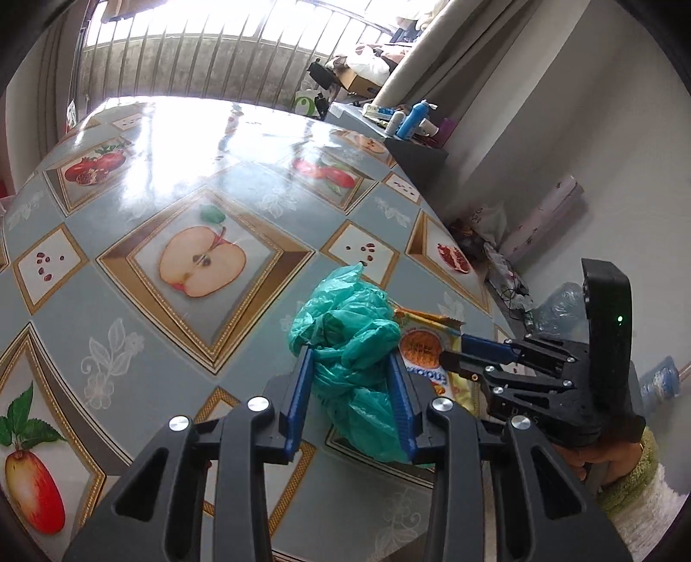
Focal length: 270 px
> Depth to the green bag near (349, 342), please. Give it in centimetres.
11.2 cm
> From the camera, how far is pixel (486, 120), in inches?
40.8 in
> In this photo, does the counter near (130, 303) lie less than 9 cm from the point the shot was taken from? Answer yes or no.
No
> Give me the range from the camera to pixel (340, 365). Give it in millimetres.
111 mm
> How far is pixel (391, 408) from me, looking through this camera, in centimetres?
10.1 cm
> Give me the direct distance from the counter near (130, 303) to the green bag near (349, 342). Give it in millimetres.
146 mm
